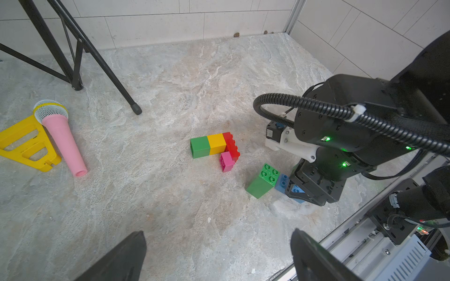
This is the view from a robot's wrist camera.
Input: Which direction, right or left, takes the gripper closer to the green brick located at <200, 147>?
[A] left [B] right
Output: A
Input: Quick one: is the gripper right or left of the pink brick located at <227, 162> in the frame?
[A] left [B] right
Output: A
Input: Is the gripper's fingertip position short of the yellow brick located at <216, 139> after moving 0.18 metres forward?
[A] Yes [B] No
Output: A
